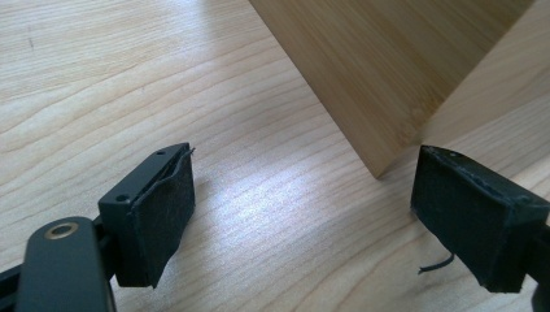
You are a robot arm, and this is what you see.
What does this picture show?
It shows a robot gripper's open black fingers over a pale wood-grain surface, near the corner of a brown wooden object.

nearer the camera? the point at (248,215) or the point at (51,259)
point at (51,259)

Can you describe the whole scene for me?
Two black gripper fingers reach in from the lower left and lower right over a light surface with wood grain. A flat-sided piece of brown wood comes in from the top right, with one corner pointing down between the fingers. The surface is otherwise mostly bare and has a bright patch of reflected light.

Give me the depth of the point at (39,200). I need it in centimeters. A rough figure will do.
10

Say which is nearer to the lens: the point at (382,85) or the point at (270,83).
point at (382,85)

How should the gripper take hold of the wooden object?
Close the fingers gently on opposite sides.

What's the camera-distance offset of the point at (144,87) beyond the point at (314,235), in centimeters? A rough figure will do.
3

